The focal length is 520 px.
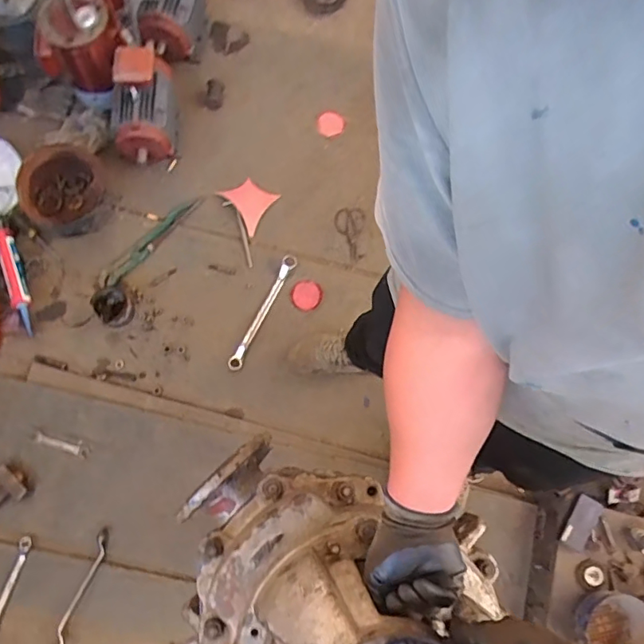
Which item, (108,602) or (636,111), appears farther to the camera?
(108,602)

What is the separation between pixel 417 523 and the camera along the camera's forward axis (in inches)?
21.92

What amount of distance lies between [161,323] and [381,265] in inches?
26.12

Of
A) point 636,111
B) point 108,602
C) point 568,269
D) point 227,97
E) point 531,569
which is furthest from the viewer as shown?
point 227,97

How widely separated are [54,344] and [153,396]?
0.319 metres

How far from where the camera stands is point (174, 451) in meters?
1.345

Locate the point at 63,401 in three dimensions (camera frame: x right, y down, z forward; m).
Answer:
(-0.705, 0.217, 1.347)

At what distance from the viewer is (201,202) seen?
1595mm

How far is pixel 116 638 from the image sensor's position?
1214mm

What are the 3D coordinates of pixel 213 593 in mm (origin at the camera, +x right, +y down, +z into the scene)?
(-140, 349, 632)

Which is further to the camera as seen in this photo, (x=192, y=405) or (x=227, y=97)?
(x=227, y=97)

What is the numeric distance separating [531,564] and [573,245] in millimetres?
1368

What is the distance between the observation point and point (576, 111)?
0.717 feet

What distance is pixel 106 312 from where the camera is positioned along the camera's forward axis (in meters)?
1.410

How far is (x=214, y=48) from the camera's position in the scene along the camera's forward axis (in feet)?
5.878

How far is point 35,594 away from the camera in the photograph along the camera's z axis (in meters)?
1.226

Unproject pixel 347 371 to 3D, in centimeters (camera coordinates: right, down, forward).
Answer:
(6.7, 13.9, 141.6)

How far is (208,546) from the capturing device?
27.39 inches

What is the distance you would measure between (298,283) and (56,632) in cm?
112.3

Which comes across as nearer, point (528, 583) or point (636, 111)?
point (636, 111)

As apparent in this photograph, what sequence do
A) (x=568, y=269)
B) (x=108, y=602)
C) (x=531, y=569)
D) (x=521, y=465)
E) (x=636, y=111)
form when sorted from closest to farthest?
1. (x=636, y=111)
2. (x=568, y=269)
3. (x=521, y=465)
4. (x=108, y=602)
5. (x=531, y=569)

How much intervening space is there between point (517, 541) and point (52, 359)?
1.369 metres

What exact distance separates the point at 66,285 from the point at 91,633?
0.934 m
